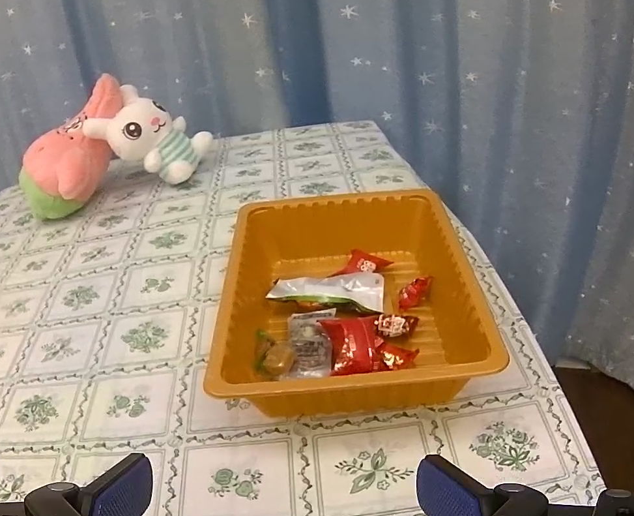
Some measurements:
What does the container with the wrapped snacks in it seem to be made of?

Plastic

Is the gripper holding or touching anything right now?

No, the gripper's fingers are open and aren't holding or touching anything.

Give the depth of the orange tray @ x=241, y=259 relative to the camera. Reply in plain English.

45.3 centimetres, roughly.

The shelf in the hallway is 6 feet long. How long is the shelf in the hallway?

The shelf in the hallway is 6 feet long.

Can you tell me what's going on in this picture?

A yellow-orange basket with a few wrapped snacks sits on a table with a floral-patterned cloth, with two plush toys behind it and a blue starry curtain in the background.

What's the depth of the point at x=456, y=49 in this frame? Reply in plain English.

Roughly 87.2 centimetres.

